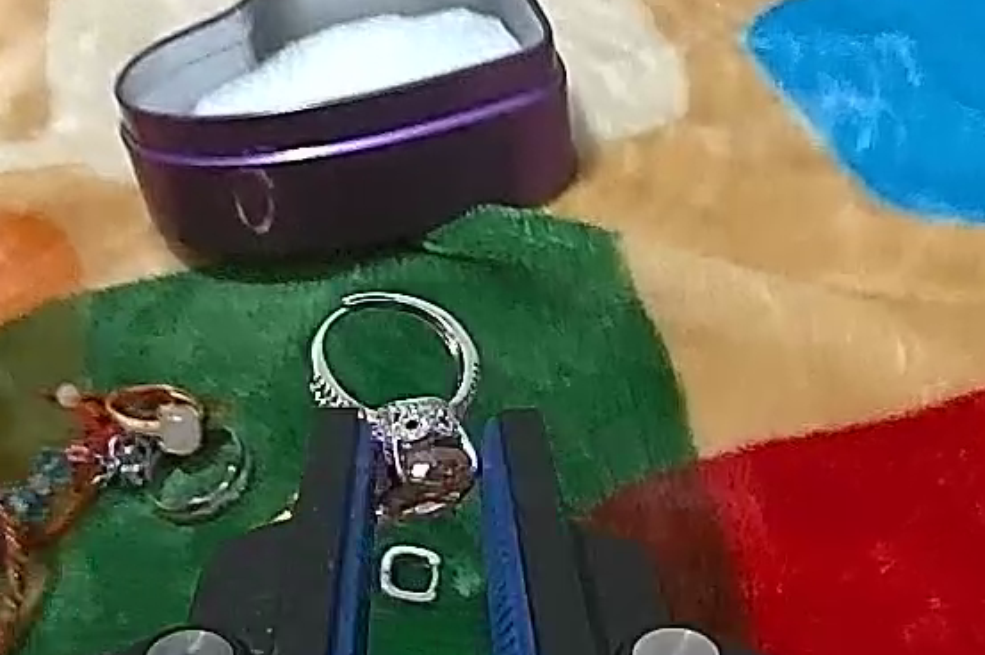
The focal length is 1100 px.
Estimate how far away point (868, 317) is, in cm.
18.1
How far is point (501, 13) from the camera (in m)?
0.258
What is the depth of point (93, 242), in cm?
26.6
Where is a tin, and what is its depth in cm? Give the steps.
Location: (346, 157)
Endpoints: (131, 165), (554, 38)
Apparent size = √((554 − 131)² + (165 − 38)²) = 442 px
Physical size ≈ 9.5 cm
Distance from the camera = focal length × physical size ÷ apparent size = 1100 × 9.5 ÷ 442 = 23.6 cm
